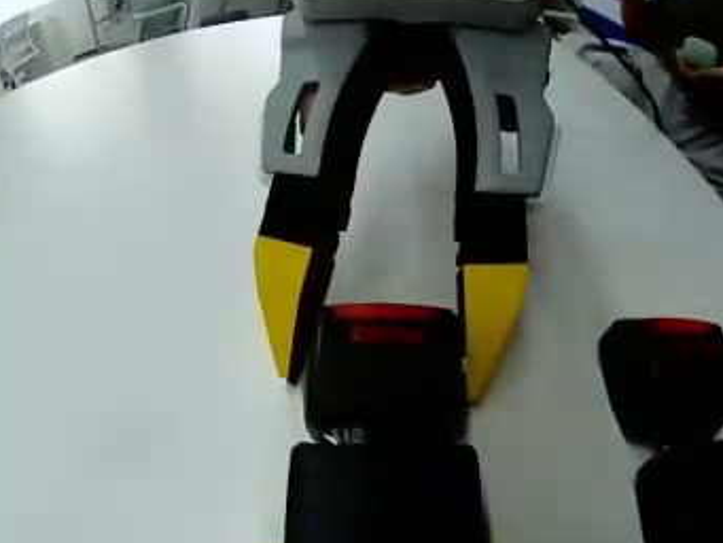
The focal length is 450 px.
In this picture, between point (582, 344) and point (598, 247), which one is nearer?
point (582, 344)

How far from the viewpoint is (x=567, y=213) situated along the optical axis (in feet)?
0.74

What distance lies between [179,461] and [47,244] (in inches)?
6.97

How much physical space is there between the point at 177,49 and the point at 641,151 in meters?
0.53

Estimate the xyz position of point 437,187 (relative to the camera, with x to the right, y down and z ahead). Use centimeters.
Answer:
(4.1, -4.6, 23.9)

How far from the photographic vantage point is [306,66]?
149 mm

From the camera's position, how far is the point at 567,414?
14.3 cm

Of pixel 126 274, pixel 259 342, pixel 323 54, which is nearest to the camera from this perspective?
pixel 323 54

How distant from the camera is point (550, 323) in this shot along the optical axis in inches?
6.78

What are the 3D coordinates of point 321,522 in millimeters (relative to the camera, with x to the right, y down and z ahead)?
(-10, 57, 92)

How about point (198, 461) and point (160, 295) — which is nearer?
point (198, 461)

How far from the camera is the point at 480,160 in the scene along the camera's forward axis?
0.452 feet

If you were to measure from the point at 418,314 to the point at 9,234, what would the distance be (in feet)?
0.92

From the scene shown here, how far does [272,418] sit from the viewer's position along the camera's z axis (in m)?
0.15

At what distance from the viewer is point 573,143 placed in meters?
0.28

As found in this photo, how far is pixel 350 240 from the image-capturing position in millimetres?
209

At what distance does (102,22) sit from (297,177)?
4702 mm

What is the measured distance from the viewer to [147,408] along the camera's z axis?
0.15 metres

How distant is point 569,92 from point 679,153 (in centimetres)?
11.5

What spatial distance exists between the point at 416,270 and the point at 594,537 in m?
0.13

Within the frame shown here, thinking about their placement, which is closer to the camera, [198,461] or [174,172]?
[198,461]

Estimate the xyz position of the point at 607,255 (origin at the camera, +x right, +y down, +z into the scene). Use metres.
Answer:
(0.123, -0.012, 0.202)

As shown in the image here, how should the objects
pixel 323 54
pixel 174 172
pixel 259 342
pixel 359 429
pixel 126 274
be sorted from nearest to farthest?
pixel 359 429 < pixel 323 54 < pixel 259 342 < pixel 126 274 < pixel 174 172
